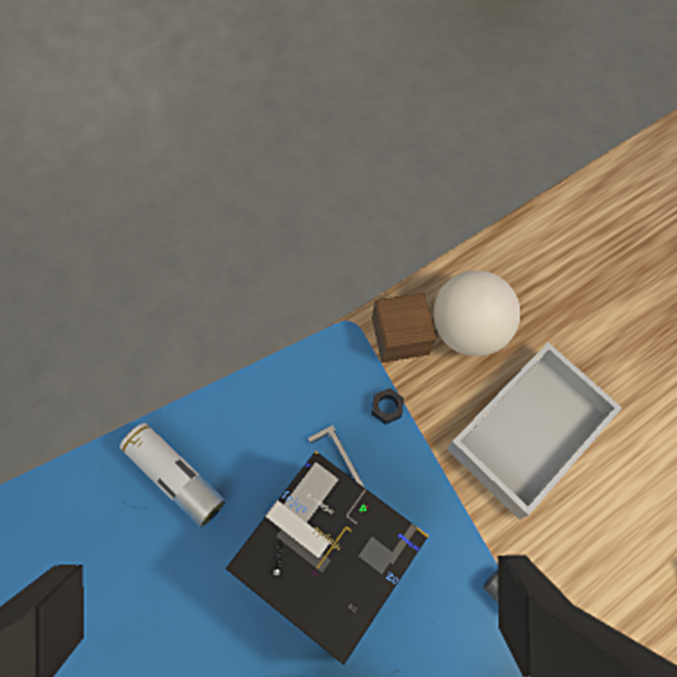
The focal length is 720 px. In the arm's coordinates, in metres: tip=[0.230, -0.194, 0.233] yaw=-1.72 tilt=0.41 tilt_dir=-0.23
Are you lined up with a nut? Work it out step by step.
Nut: at (395, 399)
Spot straight below the gripper: (305, 610)
Error right in the picture ≈ 0.056 m
Error up in the picture ≈ 0.125 m
Picture right, in the arm's axes = (cos(yaw), sin(yaw)) = (cos(-1.72), sin(-1.72)) = (-0.149, -0.989)
Picture up, in the arm's axes = (-sin(yaw), cos(yaw)) = (0.989, -0.149)
Move = error right × picture right + error up × picture up = 0.056 × (-0.149, -0.989) + 0.125 × (0.989, -0.149) = (0.115, -0.074) m
Goal = tip + move = (0.230, -0.194) + (0.115, -0.074) = (0.345, -0.268) m
Length of the move = √(0.115² + (-0.074)²) = 0.137 m
Lined up (within 0.02 m)? 0.137 ≥ 0.02, so no
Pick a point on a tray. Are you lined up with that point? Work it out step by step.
Tray: at (534, 431)
Spot straight below the gripper: (305, 610)
Error right in the picture ≈ 0.148 m
Error up in the picture ≈ 0.105 m
Picture right, in the arm's axes = (cos(yaw), sin(yaw)) = (cos(-1.72), sin(-1.72)) = (-0.149, -0.989)
Picture up, in the arm's axes = (-sin(yaw), cos(yaw)) = (0.989, -0.149)
Move = error right × picture right + error up × picture up = 0.148 × (-0.149, -0.989) + 0.105 × (0.989, -0.149) = (0.082, -0.162) m
Goal = tip + move = (0.230, -0.194) + (0.082, -0.162) = (0.312, -0.356) m
Length of the move = √(0.082² + (-0.162)²) = 0.182 m
Lined up (within 0.02 m)? 0.182 ≥ 0.02, so no
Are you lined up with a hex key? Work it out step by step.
Hex key: at (340, 449)
Spot straight below the gripper: (305, 610)
Error right in the picture ≈ 0.020 m
Error up in the picture ≈ 0.093 m
Picture right, in the arm's axes = (cos(yaw), sin(yaw)) = (cos(-1.72), sin(-1.72)) = (-0.149, -0.989)
Picture up, in the arm's axes = (-sin(yaw), cos(yaw)) = (0.989, -0.149)
Move = error right × picture right + error up × picture up = 0.020 × (-0.149, -0.989) + 0.093 × (0.989, -0.149) = (0.089, -0.034) m
Goal = tip + move = (0.230, -0.194) + (0.089, -0.034) = (0.319, -0.228) m
Length of the move = √(0.089² + (-0.034)²) = 0.095 m
Lined up (within 0.02 m)? 0.095 ≥ 0.02, so no
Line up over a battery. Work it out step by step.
Battery: at (172, 474)
Spot straight below the gripper: (305, 610)
Error right in the picture ≈ -0.080 m
Error up in the picture ≈ 0.076 m
Picture right, in the arm's axes = (cos(yaw), sin(yaw)) = (cos(-1.72), sin(-1.72)) = (-0.149, -0.989)
Picture up, in the arm's axes = (-sin(yaw), cos(yaw)) = (0.989, -0.149)
Move = error right × picture right + error up × picture up = -0.080 × (-0.149, -0.989) + 0.076 × (0.989, -0.149) = (0.087, 0.068) m
Goal = tip + move = (0.230, -0.194) + (0.087, 0.068) = (0.317, -0.126) m
Length of the move = √(0.087² + 0.068²) = 0.110 m
Lined up to begin with (within 0.02 m)? 0.110 ≥ 0.02, so no
